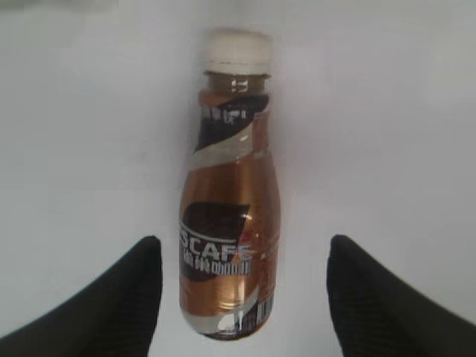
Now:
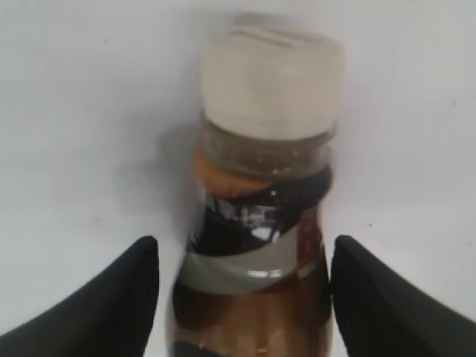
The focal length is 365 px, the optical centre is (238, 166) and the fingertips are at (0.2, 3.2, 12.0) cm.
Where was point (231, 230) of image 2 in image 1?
[218, 125]
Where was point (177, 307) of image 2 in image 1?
[186, 187]
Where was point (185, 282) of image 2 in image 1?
[192, 167]
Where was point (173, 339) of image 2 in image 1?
[184, 208]
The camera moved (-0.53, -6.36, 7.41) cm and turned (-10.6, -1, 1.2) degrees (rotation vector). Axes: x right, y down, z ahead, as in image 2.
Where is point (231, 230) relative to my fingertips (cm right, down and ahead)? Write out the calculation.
Match in image 1: (218, 125)
Lens distortion: small
Without the rotation = (218, 125) rotated by (10.6, 1, -1.2) degrees = (222, 55)
Parallax in y = 55 − 230 = -175 px
Pixels from centre = 55 − 166 = -111 px
Depth = (focal length × move down − pixels from centre × move ahead) / parallax = (365 × (-6.36) − (-111) × 7.41) / (-175) = (-2321.4 − (-822.51)) / (-175) = -1498.89 / (-175) = 8.6 cm
Right of the camera = (x − centre x) × depth / focal length = (231 − 238) × 8.6 / 365 = -0.2 cm
Down from the camera = (y − centre y) × depth / focal length = (230 − 166) × 8.6 / 365 = 1.5 cm
From the fingertips = (right, down, depth) − fingertips = (-0.2, 1.5, 8.6) − (0.2, 3.2, 12.0) = (-0.4, -1.7, -3.4) cm
Would closing now pinch that exact spot? no
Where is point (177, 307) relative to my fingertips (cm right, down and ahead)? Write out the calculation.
Match in image 1: (186, 187)
Lens distortion: small
Without the rotation = (186, 187) rotated by (10.6, 1, -1.2) degrees = (192, 120)
Parallax in y = 120 − 307 = -187 px
Pixels from centre = 120 − 166 = -46 px
Depth = (focal length × move down − pixels from centre × move ahead) / parallax = (365 × (-6.36) − (-46) × 7.41) / (-187) = (-2321.4 − (-340.86)) / (-187) = -1980.54 / (-187) = 10.6 cm
Right of the camera = (x − centre x) × depth / focal length = (177 − 238) × 10.6 / 365 = -1.8 cm
Down from the camera = (y − centre y) × depth / focal length = (307 − 166) × 10.6 / 365 = 4.1 cm
From the fingertips = (right, down, depth) − fingertips = (-1.8, 4.1, 10.6) − (0.2, 3.2, 12.0) = (-2.0, 0.9, -1.4) cm
Would closing now pinch that exact spot? yes
